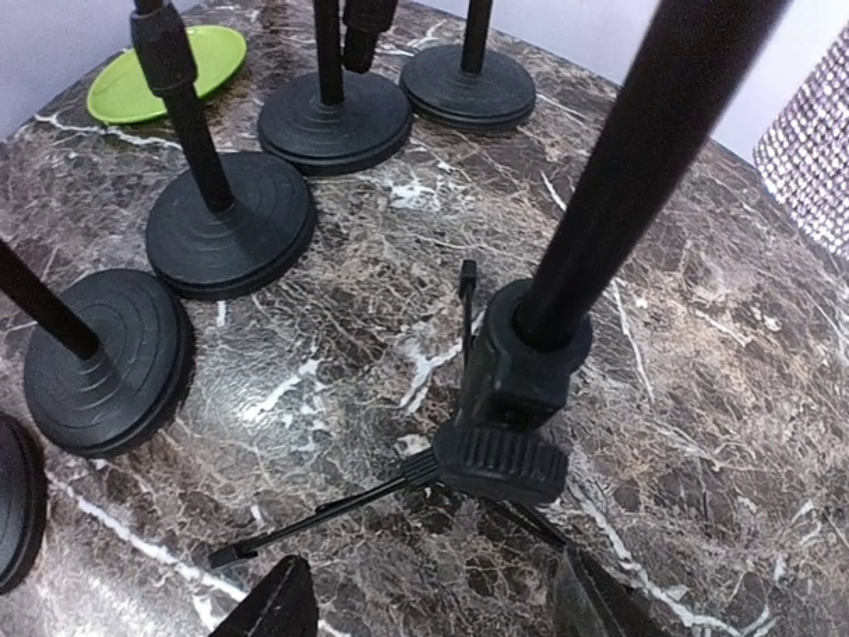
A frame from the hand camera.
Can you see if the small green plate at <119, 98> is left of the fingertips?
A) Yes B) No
A
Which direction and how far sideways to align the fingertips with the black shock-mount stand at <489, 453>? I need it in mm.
8 millimeters right
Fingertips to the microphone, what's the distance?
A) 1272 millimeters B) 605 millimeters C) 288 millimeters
C
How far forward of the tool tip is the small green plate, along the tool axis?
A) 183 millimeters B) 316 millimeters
B
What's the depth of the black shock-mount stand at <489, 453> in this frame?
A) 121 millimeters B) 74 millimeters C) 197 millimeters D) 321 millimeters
B
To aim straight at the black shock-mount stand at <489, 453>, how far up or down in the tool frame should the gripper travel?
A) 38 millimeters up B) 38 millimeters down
A
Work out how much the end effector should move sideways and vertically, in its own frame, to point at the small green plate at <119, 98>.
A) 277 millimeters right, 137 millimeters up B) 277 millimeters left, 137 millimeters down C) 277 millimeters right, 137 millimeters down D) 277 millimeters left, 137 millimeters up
D
